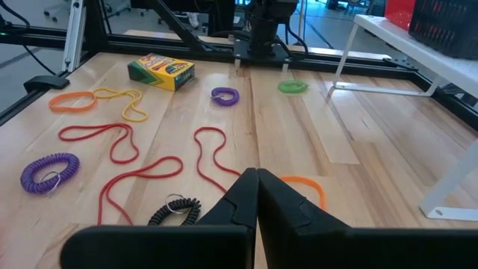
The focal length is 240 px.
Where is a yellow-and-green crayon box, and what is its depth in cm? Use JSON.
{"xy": [160, 71], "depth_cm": 41.8}
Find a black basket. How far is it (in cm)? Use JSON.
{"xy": [444, 26], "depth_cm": 28.7}
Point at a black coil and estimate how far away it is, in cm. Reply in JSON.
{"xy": [178, 205], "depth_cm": 23.1}
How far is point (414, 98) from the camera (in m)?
0.498
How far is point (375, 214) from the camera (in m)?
0.256
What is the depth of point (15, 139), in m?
0.292
